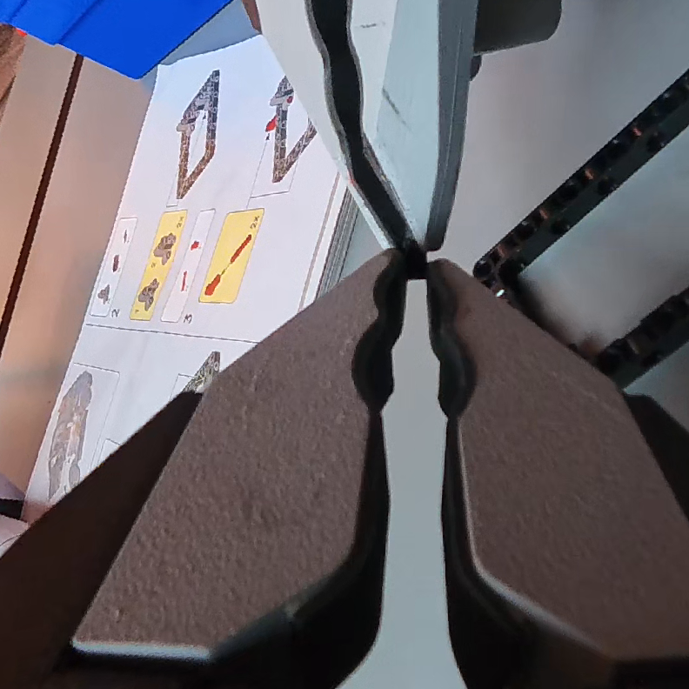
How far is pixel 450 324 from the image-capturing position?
110 mm

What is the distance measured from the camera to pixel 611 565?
0.230ft

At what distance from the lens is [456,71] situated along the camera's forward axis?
0.435ft

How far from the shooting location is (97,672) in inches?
2.64

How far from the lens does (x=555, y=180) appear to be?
0.20 meters

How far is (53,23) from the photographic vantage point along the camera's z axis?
0.41 metres

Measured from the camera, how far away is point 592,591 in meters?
0.07

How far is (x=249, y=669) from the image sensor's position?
0.220 ft

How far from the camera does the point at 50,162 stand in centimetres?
55.5
